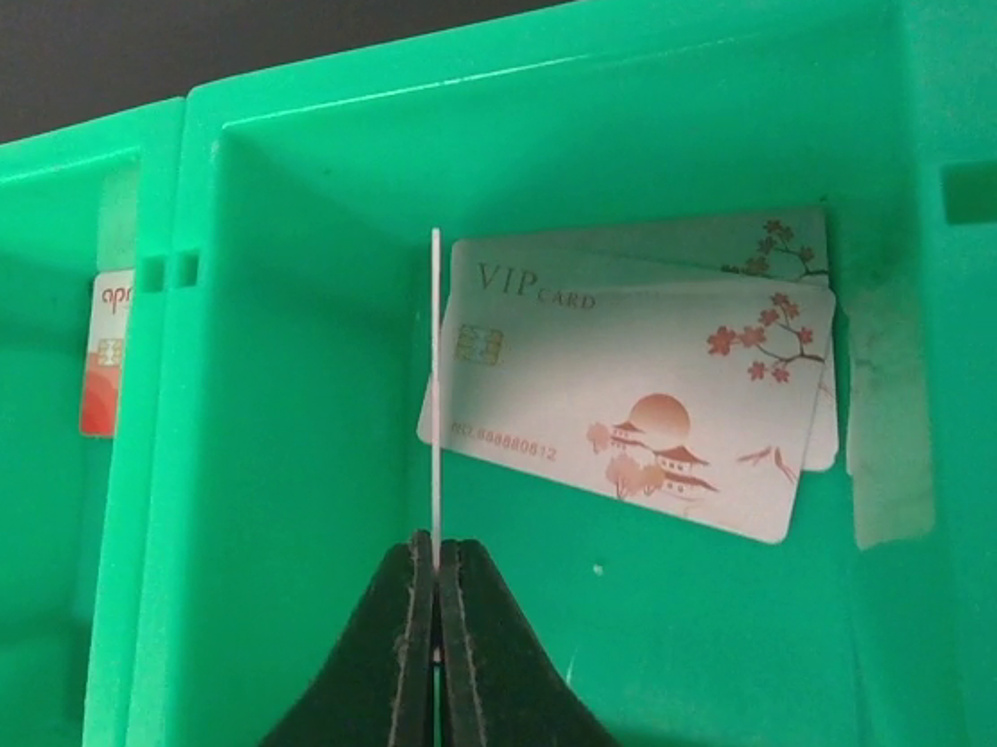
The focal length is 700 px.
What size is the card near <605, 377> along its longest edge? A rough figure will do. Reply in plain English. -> Probably 8cm.
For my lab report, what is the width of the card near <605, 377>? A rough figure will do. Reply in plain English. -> Looks like 5cm.
